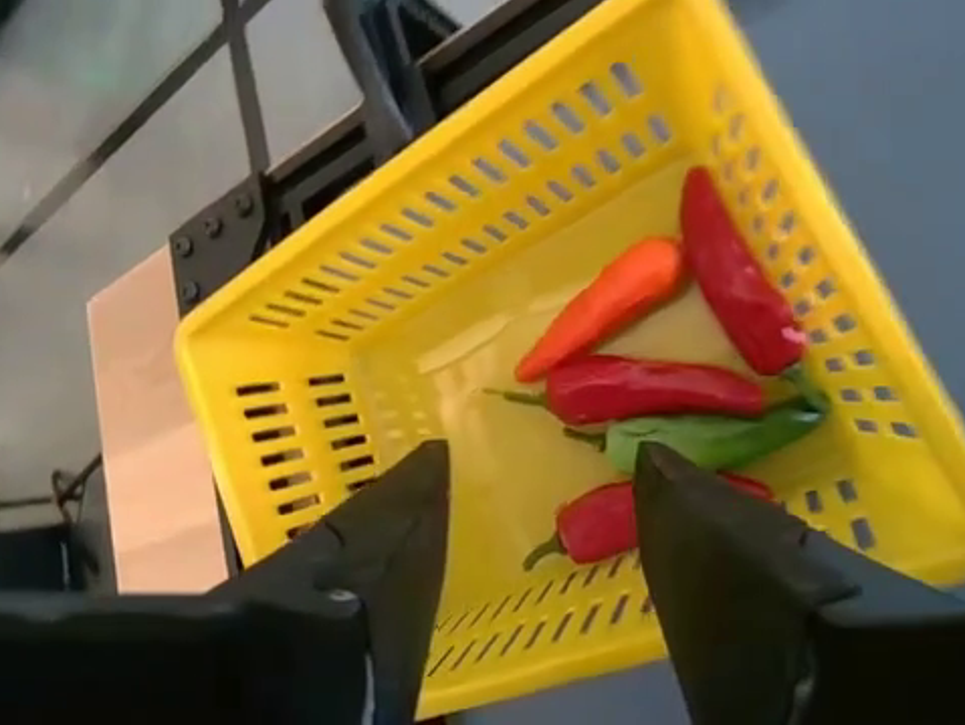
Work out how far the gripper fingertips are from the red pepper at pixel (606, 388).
6.9cm
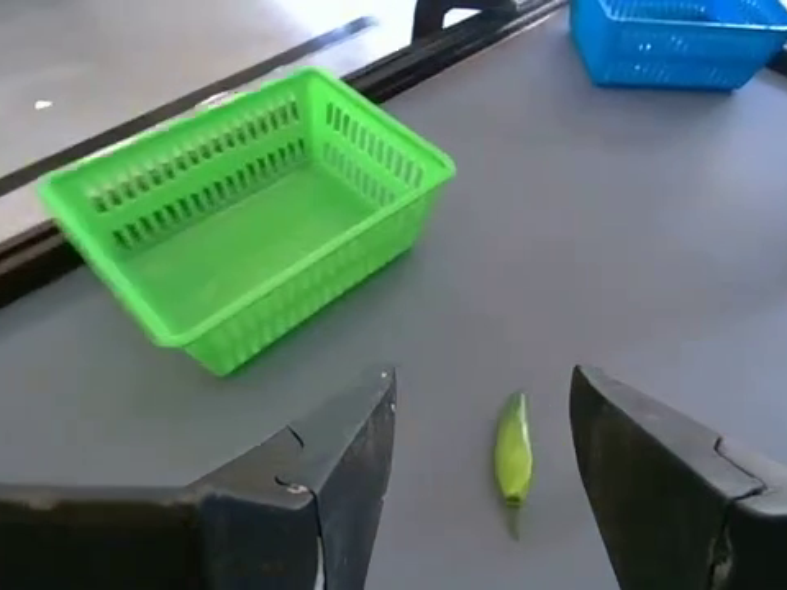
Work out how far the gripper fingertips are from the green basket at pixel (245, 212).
22.7cm
